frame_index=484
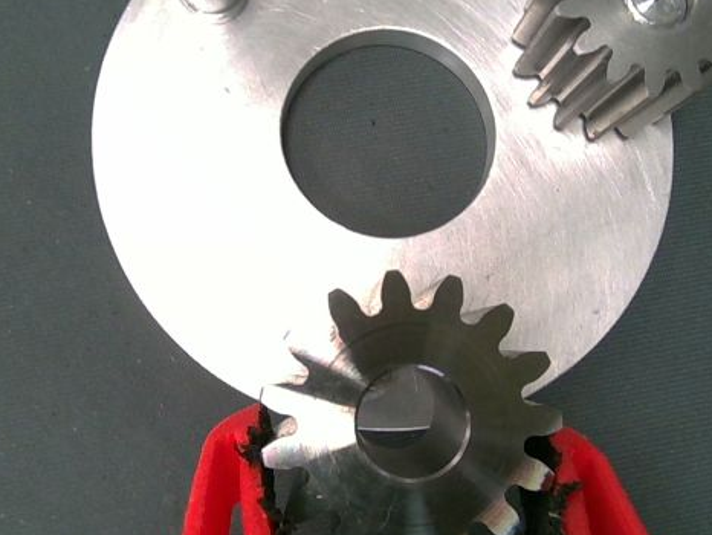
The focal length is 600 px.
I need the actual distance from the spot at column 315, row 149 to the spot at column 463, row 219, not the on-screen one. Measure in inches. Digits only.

1.5

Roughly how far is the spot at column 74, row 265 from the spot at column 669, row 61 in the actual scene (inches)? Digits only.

5.2

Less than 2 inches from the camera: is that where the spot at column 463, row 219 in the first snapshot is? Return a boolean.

false

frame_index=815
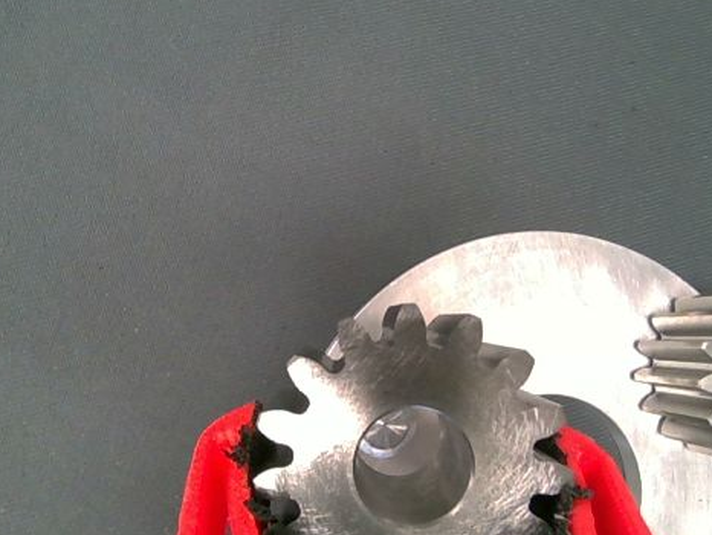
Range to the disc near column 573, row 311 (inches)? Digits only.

5.9

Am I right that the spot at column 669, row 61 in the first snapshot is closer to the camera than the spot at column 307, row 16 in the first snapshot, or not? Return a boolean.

true

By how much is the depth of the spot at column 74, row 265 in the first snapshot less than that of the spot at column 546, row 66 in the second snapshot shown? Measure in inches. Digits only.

1.3

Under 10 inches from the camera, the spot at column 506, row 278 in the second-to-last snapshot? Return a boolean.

true

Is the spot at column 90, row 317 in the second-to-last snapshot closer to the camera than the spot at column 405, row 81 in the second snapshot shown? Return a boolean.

true

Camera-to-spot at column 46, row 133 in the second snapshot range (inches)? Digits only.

5.7

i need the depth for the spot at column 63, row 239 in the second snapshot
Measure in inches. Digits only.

5.6

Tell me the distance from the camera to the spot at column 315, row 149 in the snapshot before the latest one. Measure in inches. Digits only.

5.6

